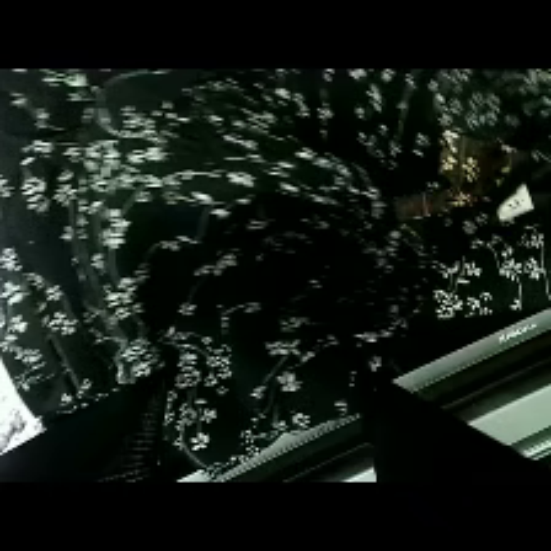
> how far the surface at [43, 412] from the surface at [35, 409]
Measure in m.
I'd say 0.004 meters.
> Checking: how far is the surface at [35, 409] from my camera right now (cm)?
Estimated at 28.0 centimeters.
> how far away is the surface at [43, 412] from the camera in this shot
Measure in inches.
11.0 inches.
